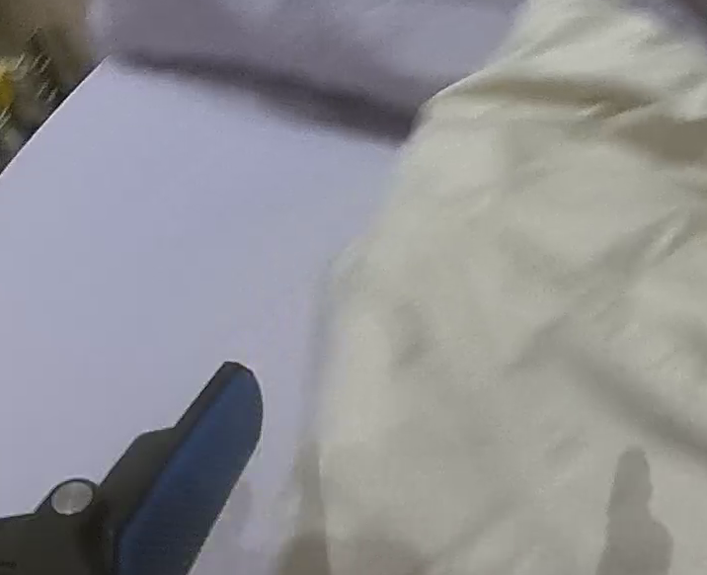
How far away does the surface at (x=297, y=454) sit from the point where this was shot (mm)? 224 millimeters
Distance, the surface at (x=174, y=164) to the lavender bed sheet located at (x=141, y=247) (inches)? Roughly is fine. 2 inches
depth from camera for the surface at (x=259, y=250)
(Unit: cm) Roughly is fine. 28 centimeters
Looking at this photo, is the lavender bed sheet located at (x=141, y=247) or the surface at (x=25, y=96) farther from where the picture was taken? The surface at (x=25, y=96)
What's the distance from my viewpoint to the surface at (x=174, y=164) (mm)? 322 millimeters
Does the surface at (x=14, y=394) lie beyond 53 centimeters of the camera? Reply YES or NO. NO
